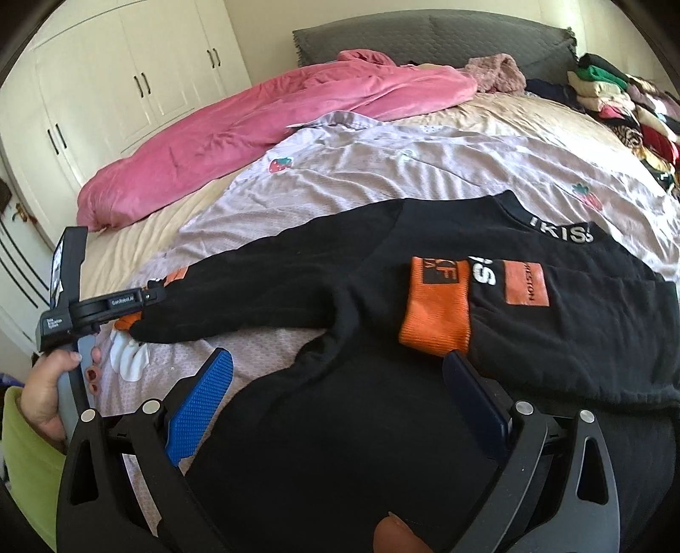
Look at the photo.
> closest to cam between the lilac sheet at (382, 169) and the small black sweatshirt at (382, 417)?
The small black sweatshirt.
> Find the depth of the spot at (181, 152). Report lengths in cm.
Approximately 65 centimeters.
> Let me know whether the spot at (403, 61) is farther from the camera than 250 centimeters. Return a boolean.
False
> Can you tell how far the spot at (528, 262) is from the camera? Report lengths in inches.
Approximately 8 inches.
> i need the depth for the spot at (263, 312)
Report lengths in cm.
Approximately 21 centimeters.
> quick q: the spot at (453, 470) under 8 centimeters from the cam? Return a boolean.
False
